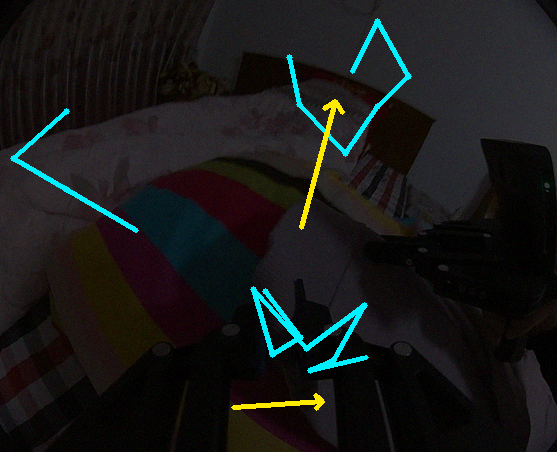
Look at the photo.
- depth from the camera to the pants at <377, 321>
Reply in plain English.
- Close to 13.7 cm.
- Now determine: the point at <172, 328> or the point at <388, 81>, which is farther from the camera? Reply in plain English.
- My answer is the point at <388, 81>.
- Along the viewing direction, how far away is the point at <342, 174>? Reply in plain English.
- The point at <342, 174> sits about 83.1 cm away.
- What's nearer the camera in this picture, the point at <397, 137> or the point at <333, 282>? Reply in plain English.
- the point at <333, 282>
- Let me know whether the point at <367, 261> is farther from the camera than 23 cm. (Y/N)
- N
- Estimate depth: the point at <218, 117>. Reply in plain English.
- Estimated at 91.0 cm.
